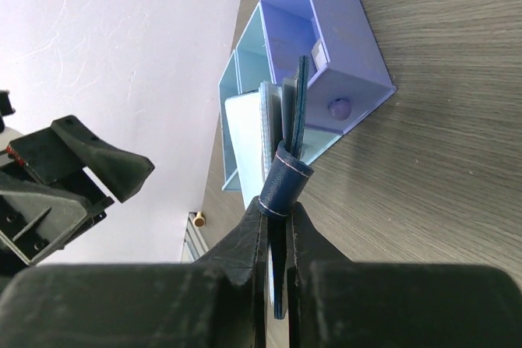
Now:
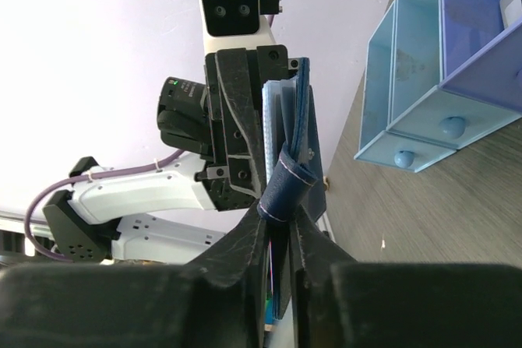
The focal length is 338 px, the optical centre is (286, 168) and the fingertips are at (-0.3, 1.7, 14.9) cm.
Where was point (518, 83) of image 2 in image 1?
[331, 113]
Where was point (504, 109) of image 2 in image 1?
[328, 132]
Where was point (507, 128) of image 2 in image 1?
[334, 146]
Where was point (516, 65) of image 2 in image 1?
[326, 101]
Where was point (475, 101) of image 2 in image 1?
[308, 129]
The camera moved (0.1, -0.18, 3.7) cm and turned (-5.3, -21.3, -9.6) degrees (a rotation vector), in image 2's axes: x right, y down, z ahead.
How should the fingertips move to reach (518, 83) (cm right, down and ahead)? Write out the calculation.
Match in image 1: (331, 113)
Lens distortion: small, but the shift is too small to rely on once the turn is undone
Depth by eye ≈ 21.6 cm
Right of the camera ≈ 15.0 cm
Down from the camera ≈ -5.5 cm
From the fingertips = (right, down, depth) − fingertips = (15.0, -5.5, 21.6) − (-0.3, 1.7, 14.9) = (15.3, -7.2, 6.7) cm
Between the fingers? no
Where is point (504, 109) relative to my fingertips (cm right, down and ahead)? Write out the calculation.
Match in image 1: (328, 132)
Lens distortion: small, but the shift is too small to rely on once the turn is undone
Depth by eye ≈ 25.0 cm
Right of the camera ≈ 16.3 cm
Down from the camera ≈ -4.4 cm
From the fingertips = (right, down, depth) − fingertips = (16.3, -4.4, 25.0) − (-0.3, 1.7, 14.9) = (16.6, -6.1, 10.1) cm
Between the fingers? no
